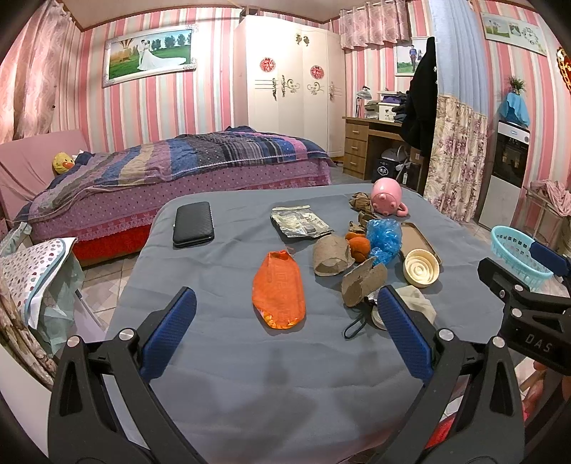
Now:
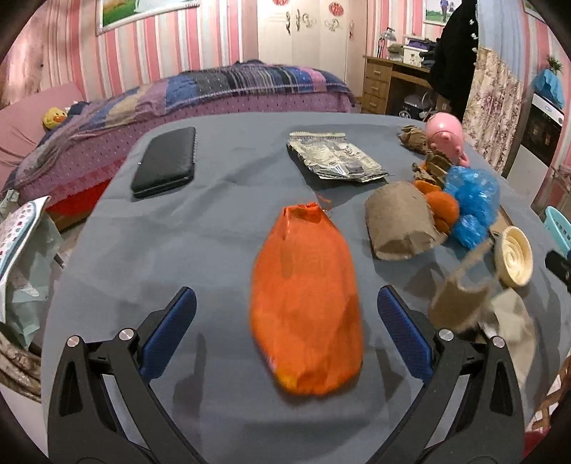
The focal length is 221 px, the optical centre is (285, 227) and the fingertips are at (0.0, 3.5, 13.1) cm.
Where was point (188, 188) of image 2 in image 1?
[212, 243]
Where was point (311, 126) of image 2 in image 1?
[287, 202]
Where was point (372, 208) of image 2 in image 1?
[314, 250]
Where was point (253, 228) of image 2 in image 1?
[253, 263]
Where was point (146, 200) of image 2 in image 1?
[185, 249]
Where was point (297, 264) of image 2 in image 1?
[274, 278]
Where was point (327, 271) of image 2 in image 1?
[289, 280]
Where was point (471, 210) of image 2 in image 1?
[378, 244]
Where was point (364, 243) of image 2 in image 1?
[311, 268]
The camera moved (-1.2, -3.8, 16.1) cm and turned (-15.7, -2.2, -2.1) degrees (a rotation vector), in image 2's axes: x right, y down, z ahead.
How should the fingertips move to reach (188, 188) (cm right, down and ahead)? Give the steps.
Same point in image 1: (212, 243)
Lens distortion: too large to triangulate
Estimated depth ≈ 21.5 cm
Right of the camera ≈ -10.1 cm
Down from the camera ≈ -4.1 cm
From the fingertips = (right, down, depth) - fingertips = (-10.1, -4.1, 21.5) - (0.0, 3.5, 13.1) = (-10.1, -7.6, 8.4) cm
Between the fingers? no
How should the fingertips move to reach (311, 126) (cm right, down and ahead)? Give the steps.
Same point in image 1: (287, 202)
Lens distortion: too large to triangulate
Estimated depth ≈ 30.7 cm
Right of the camera ≈ 4.0 cm
Down from the camera ≈ -15.1 cm
From the fingertips = (right, down, depth) - fingertips = (4.0, -15.1, 30.7) - (0.0, 3.5, 13.1) = (4.0, -18.6, 17.6) cm
Between the fingers? no
